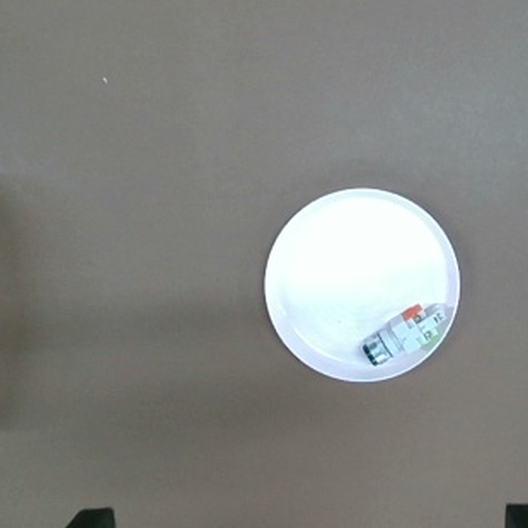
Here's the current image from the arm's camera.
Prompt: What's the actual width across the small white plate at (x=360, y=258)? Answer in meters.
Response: Approx. 0.185 meters

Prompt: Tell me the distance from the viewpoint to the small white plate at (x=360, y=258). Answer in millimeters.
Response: Approx. 633 millimeters

